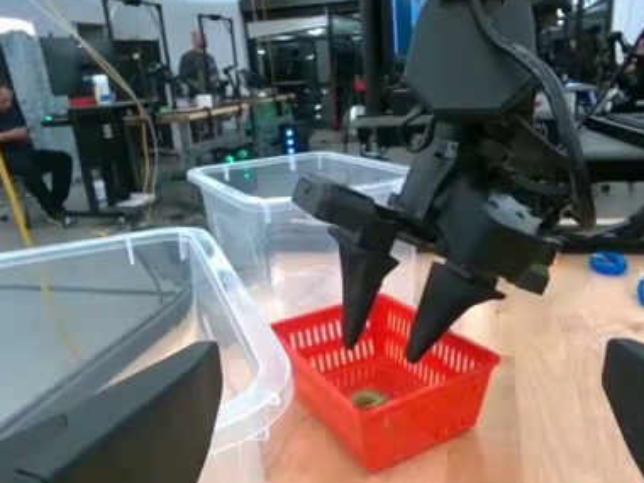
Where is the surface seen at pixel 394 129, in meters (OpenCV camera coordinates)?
(0.146, -0.222, 1.097)

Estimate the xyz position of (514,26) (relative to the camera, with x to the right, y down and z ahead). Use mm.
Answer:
(85, -95, 239)

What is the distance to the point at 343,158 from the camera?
612 millimetres

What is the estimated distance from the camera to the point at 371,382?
435 millimetres

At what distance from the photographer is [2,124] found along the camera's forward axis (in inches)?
138.39

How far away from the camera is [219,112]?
149.50 inches

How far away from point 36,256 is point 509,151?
0.290 metres

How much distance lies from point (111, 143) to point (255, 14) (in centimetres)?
181.1

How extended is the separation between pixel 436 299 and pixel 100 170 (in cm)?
356.8

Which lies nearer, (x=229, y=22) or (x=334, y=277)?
(x=334, y=277)

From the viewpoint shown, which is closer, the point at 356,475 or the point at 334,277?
the point at 356,475

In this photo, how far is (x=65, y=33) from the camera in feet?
13.453

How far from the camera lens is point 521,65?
0.235 meters

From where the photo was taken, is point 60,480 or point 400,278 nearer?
point 60,480

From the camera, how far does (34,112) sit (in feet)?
12.136

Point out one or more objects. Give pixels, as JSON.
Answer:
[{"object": "seated person", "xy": [2, 131]}]

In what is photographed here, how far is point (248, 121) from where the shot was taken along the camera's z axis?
420.4 centimetres

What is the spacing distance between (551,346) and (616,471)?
0.525 ft
